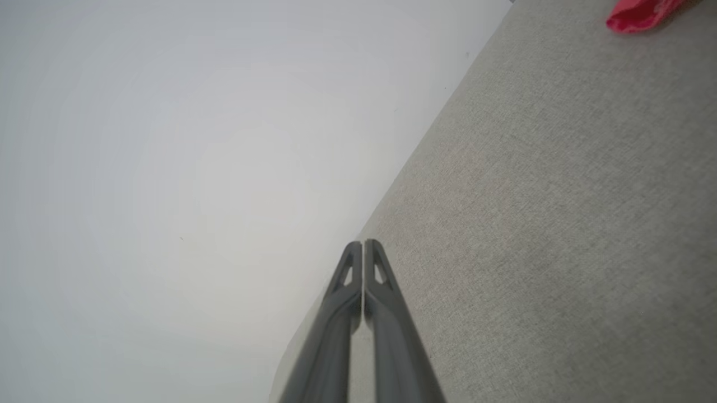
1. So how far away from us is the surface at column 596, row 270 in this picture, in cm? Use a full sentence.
In camera coordinates, the surface at column 596, row 270 has a depth of 14.0 centimetres.
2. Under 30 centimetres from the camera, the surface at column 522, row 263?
Yes
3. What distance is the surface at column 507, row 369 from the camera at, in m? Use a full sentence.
Along the camera's viewing axis, the surface at column 507, row 369 is 0.163 metres out.
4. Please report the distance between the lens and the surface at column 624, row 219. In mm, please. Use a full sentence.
The depth of the surface at column 624, row 219 is 136 millimetres.
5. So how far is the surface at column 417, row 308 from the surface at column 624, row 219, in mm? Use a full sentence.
Measured in 3D, the distance from the surface at column 417, row 308 to the surface at column 624, row 219 is 164 millimetres.
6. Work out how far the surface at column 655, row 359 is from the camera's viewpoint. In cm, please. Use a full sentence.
From the viewpoint of this photo, the surface at column 655, row 359 is 11.0 centimetres away.
